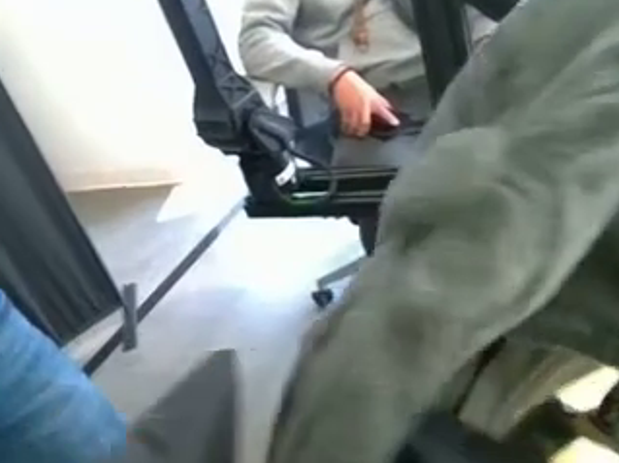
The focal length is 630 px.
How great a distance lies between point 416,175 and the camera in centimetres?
10.1

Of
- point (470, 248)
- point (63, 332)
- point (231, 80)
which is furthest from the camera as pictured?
point (63, 332)

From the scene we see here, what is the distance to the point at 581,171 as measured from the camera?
0.099m

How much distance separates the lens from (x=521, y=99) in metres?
0.106

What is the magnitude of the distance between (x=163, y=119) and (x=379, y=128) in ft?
6.791

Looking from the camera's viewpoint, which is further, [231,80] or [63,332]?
[63,332]

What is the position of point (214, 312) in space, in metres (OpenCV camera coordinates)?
(-0.369, 0.313, 2.376)

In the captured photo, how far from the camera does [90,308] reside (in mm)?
2502

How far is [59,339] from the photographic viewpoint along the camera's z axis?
94.06 inches

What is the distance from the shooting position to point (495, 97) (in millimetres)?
110

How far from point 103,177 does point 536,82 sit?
3603mm

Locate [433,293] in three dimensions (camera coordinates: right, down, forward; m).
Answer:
(0.017, 0.009, 0.088)

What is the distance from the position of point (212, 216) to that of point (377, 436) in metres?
3.103

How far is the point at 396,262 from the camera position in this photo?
0.305 feet

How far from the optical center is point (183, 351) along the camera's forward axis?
7.251 feet

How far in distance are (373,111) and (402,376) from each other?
1299 mm

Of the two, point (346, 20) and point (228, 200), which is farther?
point (228, 200)

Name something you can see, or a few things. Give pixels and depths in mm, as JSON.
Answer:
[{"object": "cloth", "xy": [530, 150], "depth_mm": 99}]
